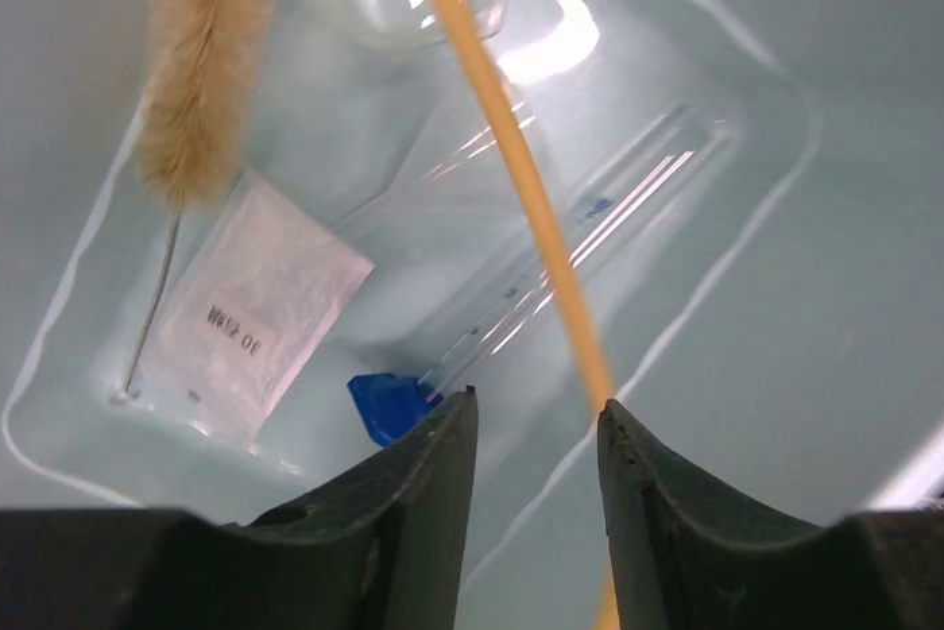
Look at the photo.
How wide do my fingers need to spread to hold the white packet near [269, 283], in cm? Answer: I'd say 5.4 cm.
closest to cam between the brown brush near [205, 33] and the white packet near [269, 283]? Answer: The brown brush.
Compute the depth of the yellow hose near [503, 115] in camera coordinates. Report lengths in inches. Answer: Somewhere near 8.3 in.
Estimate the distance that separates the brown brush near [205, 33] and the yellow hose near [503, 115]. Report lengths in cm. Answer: Looks like 9.7 cm.
